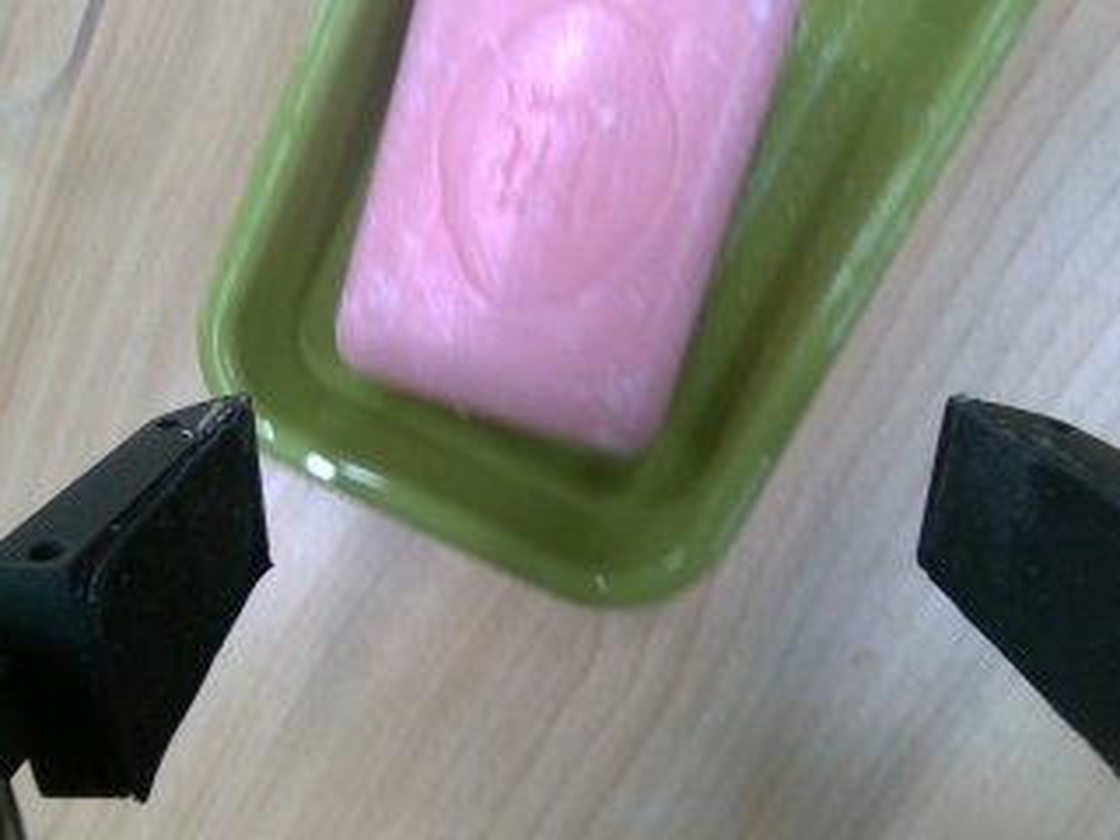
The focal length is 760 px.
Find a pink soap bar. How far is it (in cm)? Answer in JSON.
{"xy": [572, 124], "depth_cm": 9.7}
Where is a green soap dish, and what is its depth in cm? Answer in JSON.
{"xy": [603, 526], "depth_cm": 12.1}
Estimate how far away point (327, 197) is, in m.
0.116
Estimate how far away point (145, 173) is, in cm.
15.1
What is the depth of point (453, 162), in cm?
10.1
